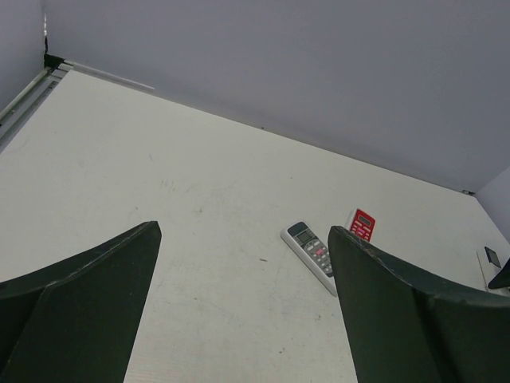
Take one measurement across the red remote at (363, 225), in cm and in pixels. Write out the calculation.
Physical span ≈ 4.5 cm
Endpoints: (352, 219), (373, 230)
Apparent span = √((373 − 352)² + (230 − 219)²) = 24 px
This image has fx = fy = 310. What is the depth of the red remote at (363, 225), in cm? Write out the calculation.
Distance = focal length × physical span ÷ apparent span = 310 × 4.5 ÷ 24 = 58.1 cm
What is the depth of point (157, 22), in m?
0.582
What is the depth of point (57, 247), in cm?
37.0
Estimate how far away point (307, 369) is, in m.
0.388
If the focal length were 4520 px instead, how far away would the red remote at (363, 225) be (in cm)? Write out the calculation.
Distance = focal length × physical span ÷ apparent span = 4520 × 4.5 ÷ 24 = 847.5 cm
